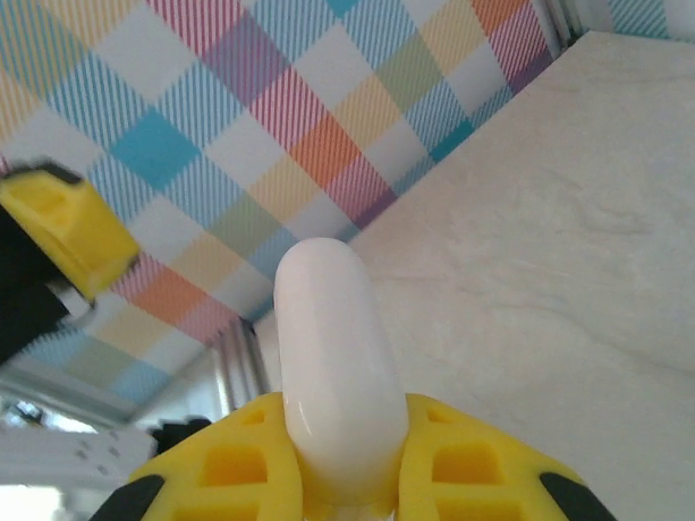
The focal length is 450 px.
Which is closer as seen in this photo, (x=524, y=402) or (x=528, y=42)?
(x=524, y=402)

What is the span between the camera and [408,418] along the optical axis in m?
0.08

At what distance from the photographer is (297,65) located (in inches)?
24.08

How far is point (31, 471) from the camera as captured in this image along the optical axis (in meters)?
0.36

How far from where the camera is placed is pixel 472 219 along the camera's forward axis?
59.2cm

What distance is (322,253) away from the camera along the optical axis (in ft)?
0.31

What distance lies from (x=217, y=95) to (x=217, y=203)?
157 millimetres

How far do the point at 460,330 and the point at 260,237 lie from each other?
36.8 centimetres

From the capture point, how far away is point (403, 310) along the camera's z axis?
0.57 meters

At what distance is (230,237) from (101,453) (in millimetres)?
375

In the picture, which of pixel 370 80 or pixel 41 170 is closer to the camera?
pixel 41 170

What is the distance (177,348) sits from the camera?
0.78 metres

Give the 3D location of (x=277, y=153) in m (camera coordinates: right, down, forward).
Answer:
(-0.105, -0.161, 0.665)

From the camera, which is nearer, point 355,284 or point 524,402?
point 355,284

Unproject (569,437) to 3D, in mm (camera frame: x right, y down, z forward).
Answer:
(189, 151, 379)

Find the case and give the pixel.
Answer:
[336,369]

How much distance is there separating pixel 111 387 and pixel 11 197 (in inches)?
28.34

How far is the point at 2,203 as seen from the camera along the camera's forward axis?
16.5cm
